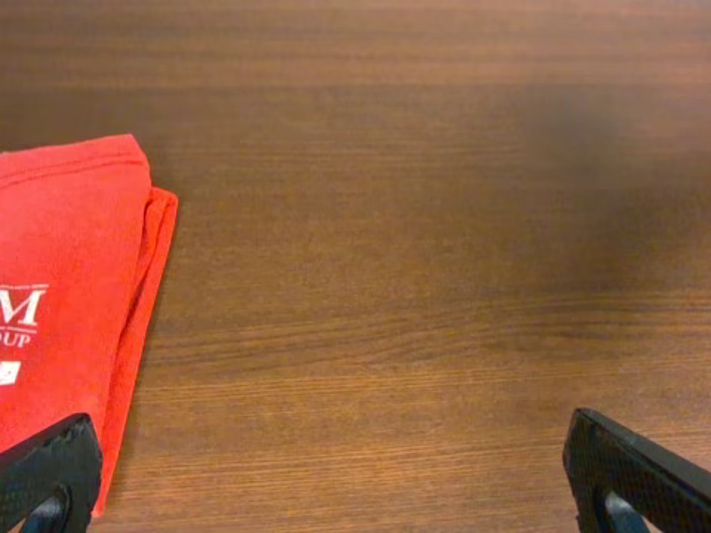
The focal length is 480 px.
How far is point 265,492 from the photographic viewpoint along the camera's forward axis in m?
0.283

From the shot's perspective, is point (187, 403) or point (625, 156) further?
point (625, 156)

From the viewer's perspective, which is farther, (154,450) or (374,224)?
(374,224)

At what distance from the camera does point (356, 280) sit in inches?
14.15

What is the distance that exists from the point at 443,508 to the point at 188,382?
177 millimetres

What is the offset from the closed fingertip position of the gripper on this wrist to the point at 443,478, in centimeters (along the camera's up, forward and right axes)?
(-9.7, 20.3, 5.9)

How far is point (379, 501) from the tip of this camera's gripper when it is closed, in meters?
0.221

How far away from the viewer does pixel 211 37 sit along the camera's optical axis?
1.554ft

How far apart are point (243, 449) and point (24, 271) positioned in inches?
7.12

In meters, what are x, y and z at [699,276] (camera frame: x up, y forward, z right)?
(-0.008, 0.395, 0.276)

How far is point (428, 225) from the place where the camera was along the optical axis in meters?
0.391

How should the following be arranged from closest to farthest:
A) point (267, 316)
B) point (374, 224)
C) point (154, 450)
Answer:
point (154, 450), point (267, 316), point (374, 224)

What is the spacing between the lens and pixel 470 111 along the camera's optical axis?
0.461 meters

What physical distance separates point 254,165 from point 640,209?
0.334 m

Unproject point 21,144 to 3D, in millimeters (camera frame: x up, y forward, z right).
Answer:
(102, 387, -279)

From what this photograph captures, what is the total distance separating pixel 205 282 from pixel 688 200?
1.371 feet

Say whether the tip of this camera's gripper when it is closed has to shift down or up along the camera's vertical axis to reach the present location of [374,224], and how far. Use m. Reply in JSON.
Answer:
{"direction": "up", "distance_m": 0.068}

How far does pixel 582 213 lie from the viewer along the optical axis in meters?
0.414

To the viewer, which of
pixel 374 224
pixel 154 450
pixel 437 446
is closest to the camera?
pixel 154 450

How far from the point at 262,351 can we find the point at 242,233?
0.321 ft

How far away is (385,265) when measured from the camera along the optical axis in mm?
369

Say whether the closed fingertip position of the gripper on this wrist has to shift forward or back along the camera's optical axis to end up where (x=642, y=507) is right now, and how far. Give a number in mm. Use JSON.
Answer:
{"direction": "back", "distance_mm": 20}

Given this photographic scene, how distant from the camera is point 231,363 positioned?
12.54 inches

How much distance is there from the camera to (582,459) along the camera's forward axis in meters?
0.091

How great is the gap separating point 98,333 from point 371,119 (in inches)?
11.40

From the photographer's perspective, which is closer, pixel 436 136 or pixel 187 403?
pixel 187 403

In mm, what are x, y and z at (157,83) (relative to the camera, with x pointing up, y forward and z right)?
(169, 436, -183)
